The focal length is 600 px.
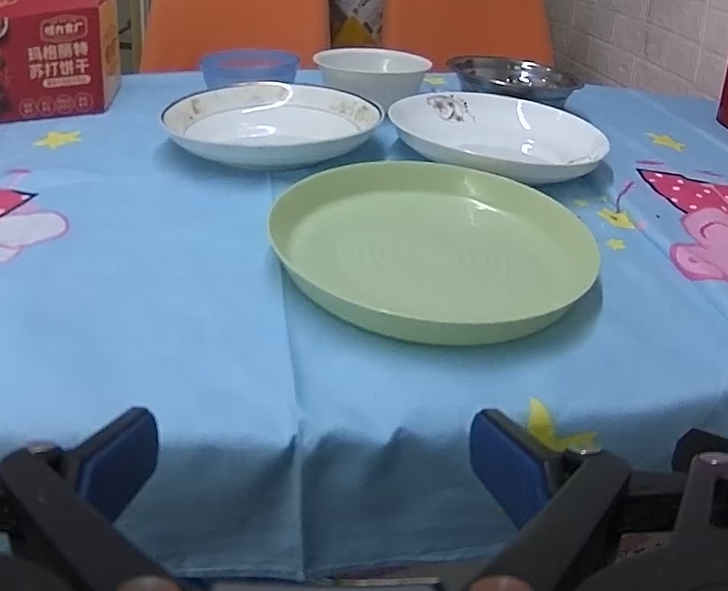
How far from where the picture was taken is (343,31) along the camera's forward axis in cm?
137.2

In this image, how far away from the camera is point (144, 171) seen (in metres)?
0.411

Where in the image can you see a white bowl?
[373, 71]

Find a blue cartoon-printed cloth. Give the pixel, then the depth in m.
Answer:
(166,300), 0.277 m

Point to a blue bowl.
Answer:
(248, 65)

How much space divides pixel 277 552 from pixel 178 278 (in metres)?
0.146

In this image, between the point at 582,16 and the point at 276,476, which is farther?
the point at 582,16

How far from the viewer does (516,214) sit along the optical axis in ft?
1.211

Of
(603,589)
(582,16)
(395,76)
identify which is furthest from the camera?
(582,16)

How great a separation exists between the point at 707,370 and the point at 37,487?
0.280 m

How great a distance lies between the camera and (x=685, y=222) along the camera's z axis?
15.77 inches

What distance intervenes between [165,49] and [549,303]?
980 millimetres

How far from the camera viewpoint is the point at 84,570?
0.061 metres

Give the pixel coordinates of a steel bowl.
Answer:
(516, 75)

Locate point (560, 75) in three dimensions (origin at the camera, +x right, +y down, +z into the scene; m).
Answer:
(0.212, -0.232, 0.587)

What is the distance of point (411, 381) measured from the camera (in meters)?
0.242

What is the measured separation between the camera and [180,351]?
247 mm

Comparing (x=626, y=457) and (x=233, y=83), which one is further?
(x=233, y=83)

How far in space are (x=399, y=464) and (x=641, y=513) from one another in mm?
135

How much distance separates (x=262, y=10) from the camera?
101.2 cm

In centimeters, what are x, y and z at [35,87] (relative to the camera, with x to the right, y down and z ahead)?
(-31.9, -20.2, 49.7)
